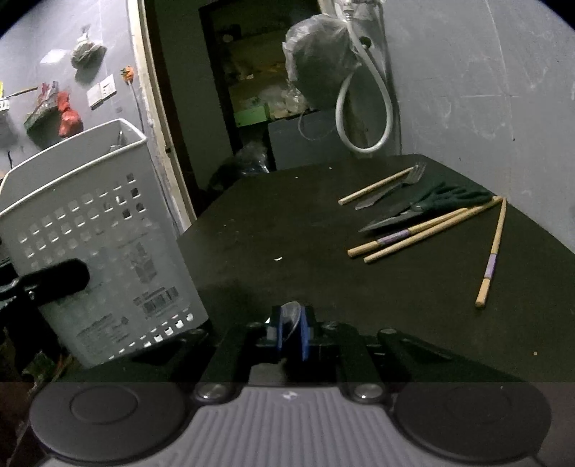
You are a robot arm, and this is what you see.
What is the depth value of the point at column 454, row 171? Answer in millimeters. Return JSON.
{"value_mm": 408}

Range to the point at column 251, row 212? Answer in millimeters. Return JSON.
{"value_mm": 413}

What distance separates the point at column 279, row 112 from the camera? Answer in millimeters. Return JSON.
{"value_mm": 1903}

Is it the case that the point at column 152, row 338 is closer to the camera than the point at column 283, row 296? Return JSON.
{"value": true}

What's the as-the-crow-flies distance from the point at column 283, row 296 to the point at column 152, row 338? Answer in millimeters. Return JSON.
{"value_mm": 106}

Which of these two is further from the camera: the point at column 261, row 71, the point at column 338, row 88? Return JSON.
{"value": "point at column 261, row 71"}

